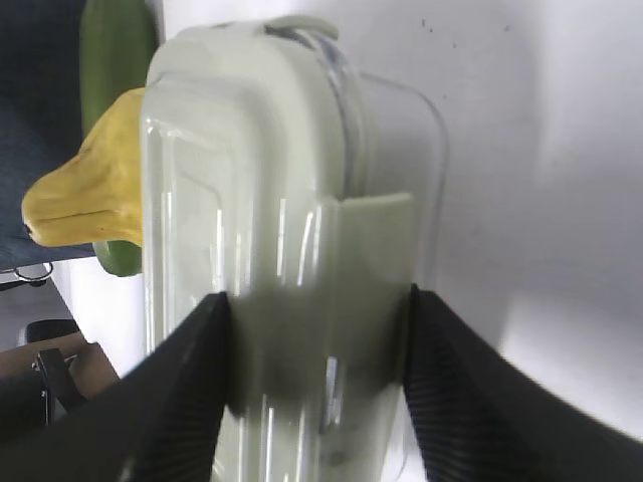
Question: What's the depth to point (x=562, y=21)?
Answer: About 10.9 cm.

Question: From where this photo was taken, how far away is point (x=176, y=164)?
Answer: About 11.9 cm.

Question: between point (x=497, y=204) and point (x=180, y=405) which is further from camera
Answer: Point (x=497, y=204).

